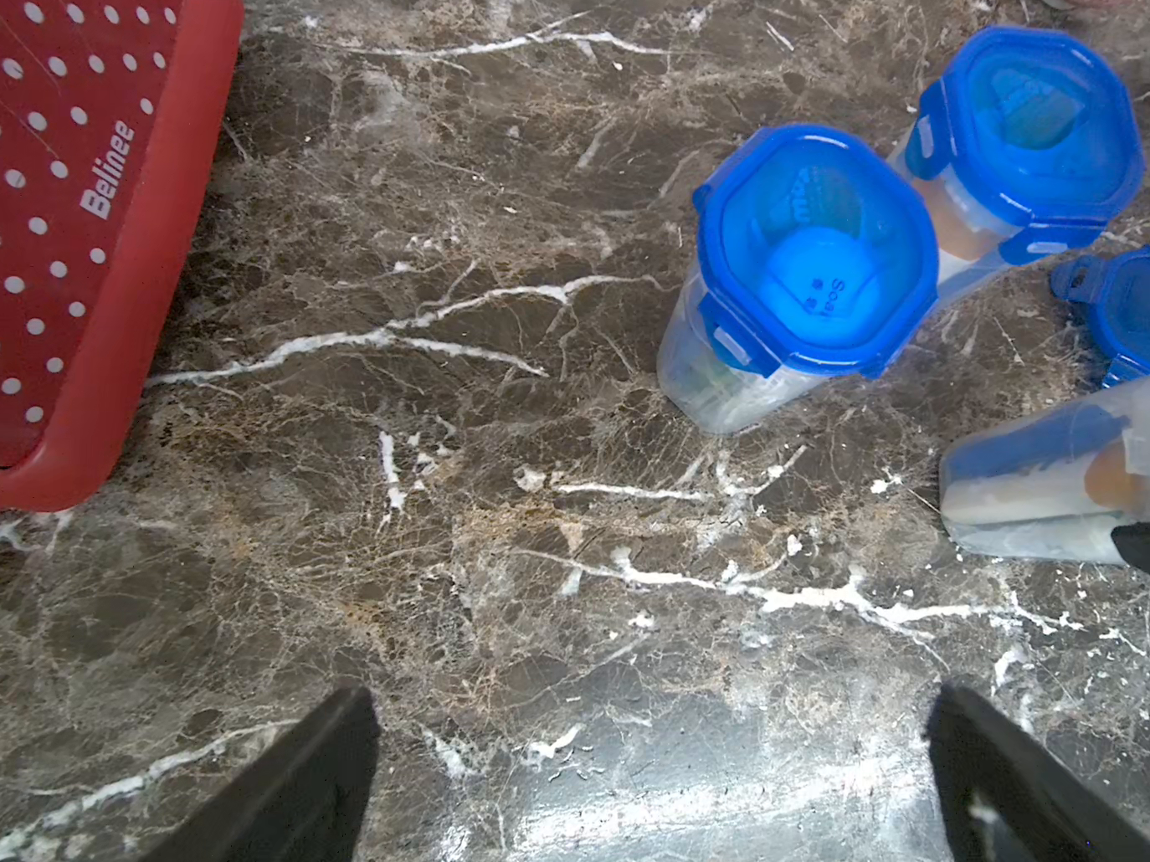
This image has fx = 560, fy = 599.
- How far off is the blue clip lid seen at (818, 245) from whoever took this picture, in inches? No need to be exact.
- 7 in.
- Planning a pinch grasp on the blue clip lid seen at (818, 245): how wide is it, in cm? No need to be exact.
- 9 cm.
